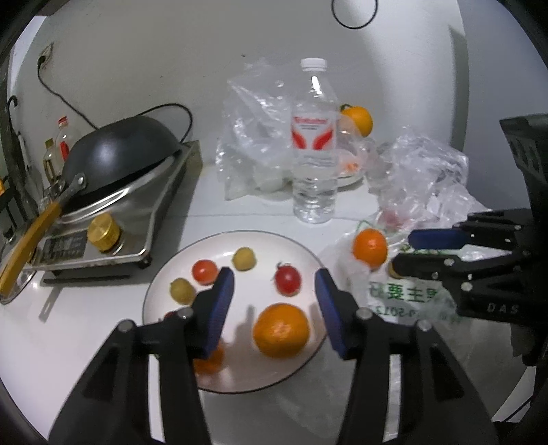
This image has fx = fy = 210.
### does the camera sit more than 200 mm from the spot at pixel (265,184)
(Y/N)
Y

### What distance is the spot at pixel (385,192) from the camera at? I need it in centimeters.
roughly 25.7 cm

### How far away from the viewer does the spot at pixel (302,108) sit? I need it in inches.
roughly 8.6 in

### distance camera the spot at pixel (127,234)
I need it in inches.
roughly 7.4 in

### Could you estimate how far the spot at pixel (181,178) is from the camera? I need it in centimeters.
roughly 44.6 cm

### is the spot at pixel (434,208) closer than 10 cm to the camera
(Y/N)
N

